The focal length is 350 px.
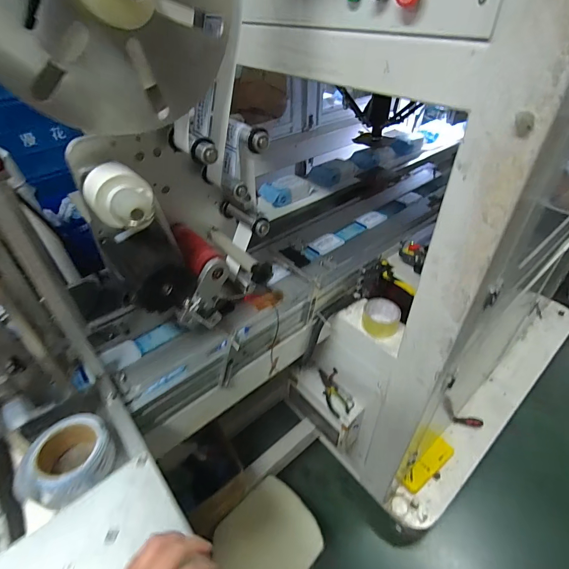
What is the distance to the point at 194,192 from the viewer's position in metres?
0.680

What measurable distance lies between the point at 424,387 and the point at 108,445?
617 millimetres

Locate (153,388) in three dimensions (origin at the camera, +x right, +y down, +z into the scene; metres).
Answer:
(-0.234, 0.185, 0.633)

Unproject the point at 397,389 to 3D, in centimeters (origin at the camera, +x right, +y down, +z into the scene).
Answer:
(27.4, 25.2, 85.1)

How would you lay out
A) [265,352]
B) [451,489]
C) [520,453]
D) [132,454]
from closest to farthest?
[132,454] < [265,352] < [451,489] < [520,453]

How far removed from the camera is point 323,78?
24.10 inches

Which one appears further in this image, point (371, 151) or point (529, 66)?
point (371, 151)

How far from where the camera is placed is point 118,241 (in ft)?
1.903

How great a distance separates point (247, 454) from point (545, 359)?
1.356 m

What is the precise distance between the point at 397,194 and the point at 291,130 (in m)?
0.691

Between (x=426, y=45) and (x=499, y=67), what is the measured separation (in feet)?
0.346

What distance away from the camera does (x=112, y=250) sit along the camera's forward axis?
59.1cm

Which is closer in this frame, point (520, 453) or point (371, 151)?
point (371, 151)

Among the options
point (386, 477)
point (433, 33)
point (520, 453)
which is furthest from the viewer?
point (520, 453)

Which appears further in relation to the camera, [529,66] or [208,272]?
[208,272]

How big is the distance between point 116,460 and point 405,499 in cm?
101.6

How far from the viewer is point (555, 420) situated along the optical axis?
169.7 cm

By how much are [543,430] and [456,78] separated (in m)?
1.907

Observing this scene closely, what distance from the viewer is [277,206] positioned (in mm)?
1186

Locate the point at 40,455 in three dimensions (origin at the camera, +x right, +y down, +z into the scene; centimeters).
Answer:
(-34.4, 24.0, 50.2)

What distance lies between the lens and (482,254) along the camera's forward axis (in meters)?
0.527

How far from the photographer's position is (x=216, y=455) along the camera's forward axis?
1.090m

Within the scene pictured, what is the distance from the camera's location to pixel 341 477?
4.456ft
